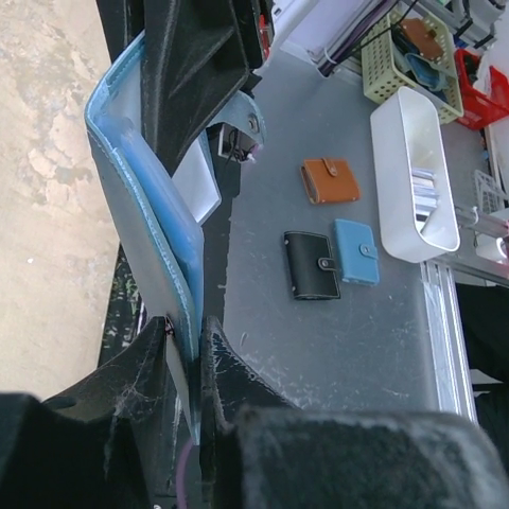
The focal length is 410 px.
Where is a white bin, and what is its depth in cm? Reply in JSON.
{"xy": [405, 122], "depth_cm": 78.8}
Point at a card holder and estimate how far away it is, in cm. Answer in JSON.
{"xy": [313, 269], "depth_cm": 61.6}
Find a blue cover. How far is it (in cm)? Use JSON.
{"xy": [357, 253], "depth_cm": 67.2}
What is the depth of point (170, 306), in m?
0.136
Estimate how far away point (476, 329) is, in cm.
98.1
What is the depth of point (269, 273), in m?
0.604
